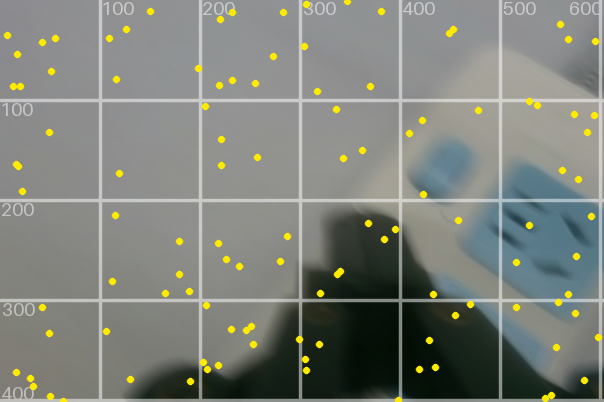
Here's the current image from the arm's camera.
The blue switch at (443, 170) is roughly 12 mm across.
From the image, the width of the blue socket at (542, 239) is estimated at 34 mm.
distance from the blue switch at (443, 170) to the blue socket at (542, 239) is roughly 33 mm
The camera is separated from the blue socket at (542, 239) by 114 mm.
